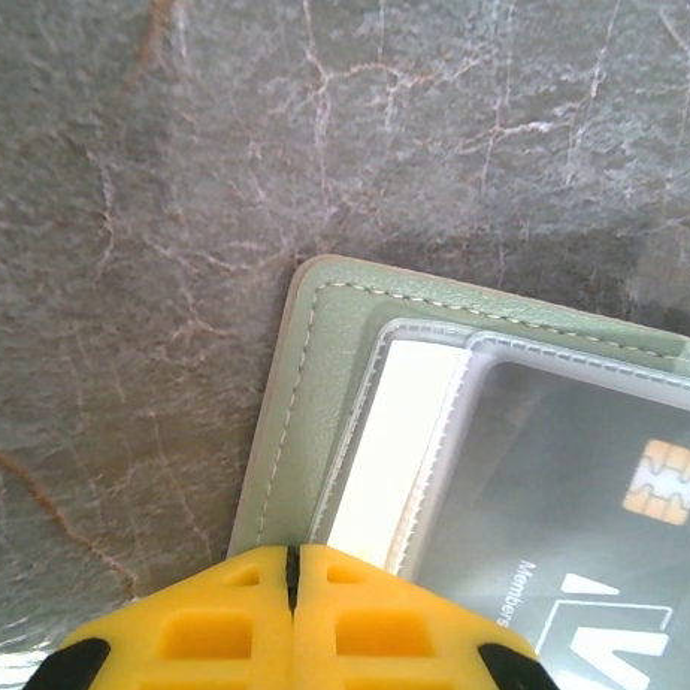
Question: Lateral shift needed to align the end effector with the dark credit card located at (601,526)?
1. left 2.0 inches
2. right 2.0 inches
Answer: 2.

